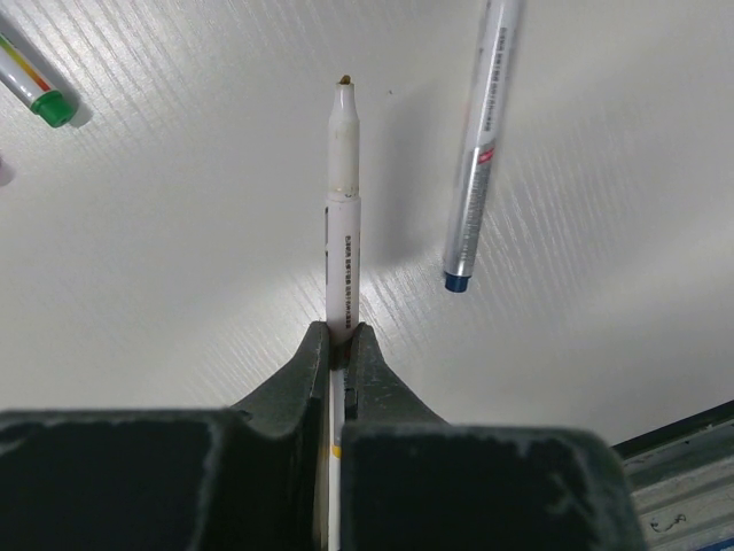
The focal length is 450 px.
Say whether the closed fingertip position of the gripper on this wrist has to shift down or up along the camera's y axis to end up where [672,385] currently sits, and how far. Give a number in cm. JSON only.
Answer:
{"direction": "down", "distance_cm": 3.0}

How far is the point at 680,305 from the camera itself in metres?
0.187

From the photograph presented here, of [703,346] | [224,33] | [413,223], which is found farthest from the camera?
[703,346]

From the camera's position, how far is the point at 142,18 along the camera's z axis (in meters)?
0.139

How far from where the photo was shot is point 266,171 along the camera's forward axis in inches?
6.27

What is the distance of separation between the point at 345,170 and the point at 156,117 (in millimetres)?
77

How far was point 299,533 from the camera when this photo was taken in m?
0.067

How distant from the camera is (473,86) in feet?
0.494

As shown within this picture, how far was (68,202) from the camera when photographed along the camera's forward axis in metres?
0.161

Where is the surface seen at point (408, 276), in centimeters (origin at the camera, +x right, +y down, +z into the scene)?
(1.7, -0.1, 17.7)

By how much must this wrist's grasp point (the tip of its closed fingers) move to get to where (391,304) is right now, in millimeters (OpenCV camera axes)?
(9, -8, 33)

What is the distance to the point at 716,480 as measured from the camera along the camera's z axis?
0.759 ft

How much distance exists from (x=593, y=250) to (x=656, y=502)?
0.156 meters

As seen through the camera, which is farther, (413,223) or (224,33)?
(413,223)

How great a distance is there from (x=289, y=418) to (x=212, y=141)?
0.114 metres

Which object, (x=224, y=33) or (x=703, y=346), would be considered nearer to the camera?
(x=224, y=33)

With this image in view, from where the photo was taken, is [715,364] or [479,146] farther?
[715,364]

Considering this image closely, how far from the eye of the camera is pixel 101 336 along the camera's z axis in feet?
0.602

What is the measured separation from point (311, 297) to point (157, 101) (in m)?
0.088

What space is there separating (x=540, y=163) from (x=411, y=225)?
0.169 ft

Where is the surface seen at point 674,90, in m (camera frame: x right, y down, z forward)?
(0.107, -0.065, 0.153)

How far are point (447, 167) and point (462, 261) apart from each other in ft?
0.121

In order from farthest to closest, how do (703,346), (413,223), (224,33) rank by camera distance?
1. (703,346)
2. (413,223)
3. (224,33)

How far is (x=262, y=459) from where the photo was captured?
0.043m

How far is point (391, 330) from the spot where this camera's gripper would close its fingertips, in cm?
3.9

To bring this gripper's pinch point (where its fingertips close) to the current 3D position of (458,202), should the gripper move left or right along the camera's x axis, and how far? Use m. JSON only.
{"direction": "right", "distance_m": 0.033}

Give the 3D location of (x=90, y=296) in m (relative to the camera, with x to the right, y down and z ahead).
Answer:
(-0.109, 0.007, 0.176)
